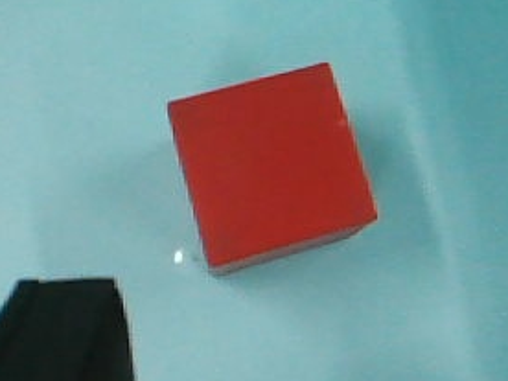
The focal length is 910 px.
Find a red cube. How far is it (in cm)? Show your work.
Pixel: (278, 186)
Opposite edges: (250, 82), (296, 251)
Size in the image = √((296 - 250)² + (251 - 82)²) = 175 px
Real size ≈ 3.7 cm
Distance from the camera = focal length × real size / size in the image = 910 × 3.7 / 175 = 19.2 cm
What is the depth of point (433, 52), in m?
0.24
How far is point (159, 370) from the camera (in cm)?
21.1
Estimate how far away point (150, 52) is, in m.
0.23
